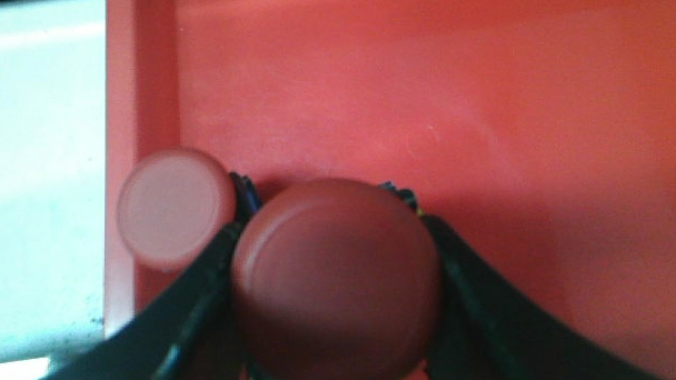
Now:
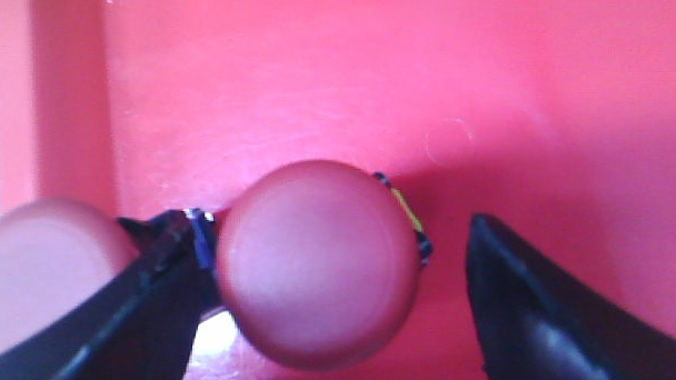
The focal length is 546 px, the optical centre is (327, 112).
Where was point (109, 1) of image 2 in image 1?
[181, 29]
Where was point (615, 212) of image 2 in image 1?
[533, 194]
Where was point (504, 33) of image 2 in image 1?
[463, 69]
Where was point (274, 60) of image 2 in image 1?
[300, 78]
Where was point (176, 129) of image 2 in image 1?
[227, 123]
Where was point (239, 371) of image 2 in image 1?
hidden
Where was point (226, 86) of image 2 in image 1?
[265, 94]
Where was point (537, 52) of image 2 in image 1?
[486, 83]
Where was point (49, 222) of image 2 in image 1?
[183, 157]
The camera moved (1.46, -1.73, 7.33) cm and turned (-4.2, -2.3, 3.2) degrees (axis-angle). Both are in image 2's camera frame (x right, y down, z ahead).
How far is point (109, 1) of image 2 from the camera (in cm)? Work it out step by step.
Match in image 1: (181, 29)
Lens distortion: small
Without the rotation = (181, 29) rotated by (4.2, 2.3, -3.2) degrees = (197, -4)
Parallax in x = 197 - 109 = 88 px
Pixels from centre = 197 - 327 = -130 px
Depth = (focal length × move right - pixels from centre × move ahead) / parallax = (546 × 1.46 - (-130) × 7.33) / 88 = (797.16 - (-952.9)) / 88 = 1750.06 / 88 = 19.9 cm
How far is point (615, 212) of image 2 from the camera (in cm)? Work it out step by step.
Match in image 1: (533, 194)
Lens distortion: small
Without the rotation = (533, 194) rotated by (4.2, 2.3, -3.2) degrees = (560, 142)
Parallax in y = 142 - 212 = -70 px
Pixels from centre = 142 - 112 = 30 px
Depth = (focal length × move down - pixels from centre × move ahead) / parallax = (546 × (-1.73) - 30 × 7.33) / (-70) = (-944.58 - 219.9) / (-70) = -1164.48 / (-70) = 16.6 cm
